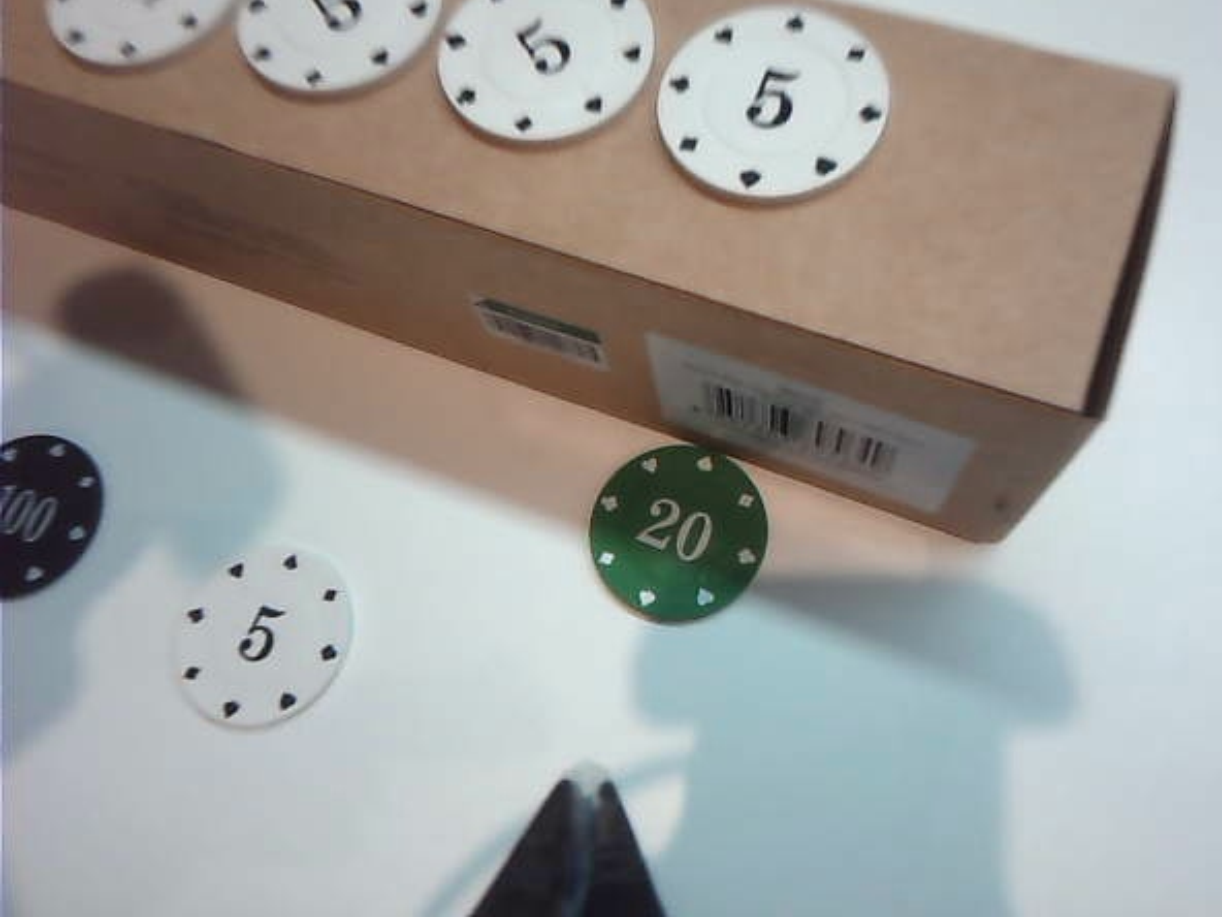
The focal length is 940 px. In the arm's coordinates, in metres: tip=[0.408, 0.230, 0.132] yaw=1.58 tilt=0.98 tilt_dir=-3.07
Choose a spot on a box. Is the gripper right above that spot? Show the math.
Box: pixel (901, 339)
Spot straight below the gripper: (678, 814)
Gap right in the picture ≈ 0.040 m
Gap up in the picture ≈ 0.065 m
Picture right, in the arm's axes = (cos(yaw), sin(yaw)) = (cos(1.58), sin(1.58)) = (-0.009, 1.000)
Picture up, in the arm's axes = (-sin(yaw), cos(yaw)) = (-1.000, -0.009)
Move = gap right × picture right + gap up × picture up = 0.040 × (-0.009, 1.000) + 0.065 × (-1.000, -0.009) = (-0.065, 0.039) m
New position = tip + move = (0.408, 0.230) + (-0.065, 0.039) = (0.343, 0.269) m
Distance to move = √((-0.065)² + 0.039²) = 0.076 m
Lined up (within 0.02 m)? 0.076 ≥ 0.02, so no
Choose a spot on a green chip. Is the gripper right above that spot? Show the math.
Green chip: pixel (676, 535)
Spot straight below the gripper: (678, 814)
Gap right in the picture ≈ -0.001 m
Gap up in the picture ≈ 0.055 m
Picture right, in the arm's axes = (cos(yaw), sin(yaw)) = (cos(1.58), sin(1.58)) = (-0.009, 1.000)
Picture up, in the arm's axes = (-sin(yaw), cos(yaw)) = (-1.000, -0.009)
Move = gap right × picture right + gap up × picture up = -0.001 × (-0.009, 1.000) + 0.055 × (-1.000, -0.009) = (-0.055, -0.001) m
New position = tip + move = (0.408, 0.230) + (-0.055, -0.001) = (0.353, 0.229) m
Distance to move = √((-0.055)² + (-0.001)²) = 0.055 m
Lined up (within 0.02 m)? 0.055 ≥ 0.02, so no
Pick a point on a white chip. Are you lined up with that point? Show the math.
White chip: pixel (773, 106)
Spot straight below the gripper: (678, 814)
Gap right in the picture ≈ 0.021 m
Gap up in the picture ≈ 0.106 m
Picture right, in the arm's axes = (cos(yaw), sin(yaw)) = (cos(1.58), sin(1.58)) = (-0.009, 1.000)
Picture up, in the arm's axes = (-sin(yaw), cos(yaw)) = (-1.000, -0.009)
Move = gap right × picture right + gap up × picture up = 0.021 × (-0.009, 1.000) + 0.106 × (-1.000, -0.009) = (-0.106, 0.020) m
New position = tip + move = (0.408, 0.230) + (-0.106, 0.020) = (0.302, 0.250) m
Distance to move = √((-0.106)² + 0.020²) = 0.108 m
Lined up (within 0.02 m)? 0.108 ≥ 0.02, so no
